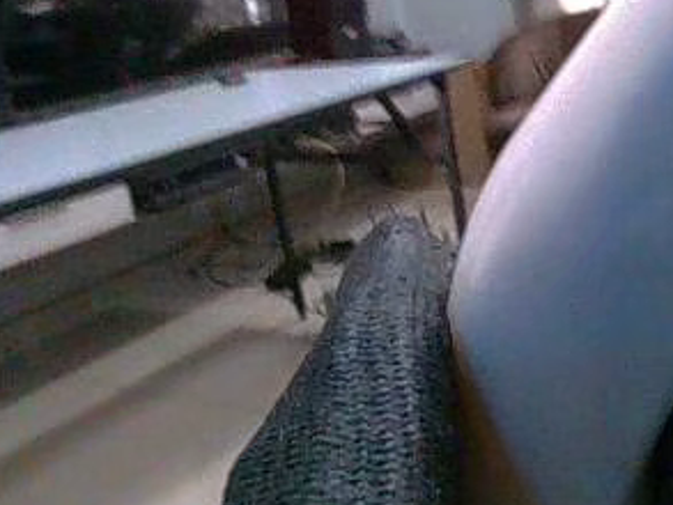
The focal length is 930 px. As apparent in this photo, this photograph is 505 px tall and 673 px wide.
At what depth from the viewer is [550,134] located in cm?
7.1

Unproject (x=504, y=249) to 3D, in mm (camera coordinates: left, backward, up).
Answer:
(-13, -74, 0)

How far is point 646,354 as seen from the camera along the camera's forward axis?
0.227 ft

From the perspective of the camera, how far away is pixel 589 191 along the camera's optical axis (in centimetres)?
6.8

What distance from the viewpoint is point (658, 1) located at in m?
0.07

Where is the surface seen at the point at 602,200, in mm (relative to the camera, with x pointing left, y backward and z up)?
(-20, -67, 4)

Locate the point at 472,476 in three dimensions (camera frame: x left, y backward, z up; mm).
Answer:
(-12, -81, -19)

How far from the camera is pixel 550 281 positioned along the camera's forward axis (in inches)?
2.76

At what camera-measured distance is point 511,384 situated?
0.07 meters

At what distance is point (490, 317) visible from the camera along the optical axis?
7.5 cm

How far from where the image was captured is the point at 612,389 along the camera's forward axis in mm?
71

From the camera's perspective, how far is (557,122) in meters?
0.07
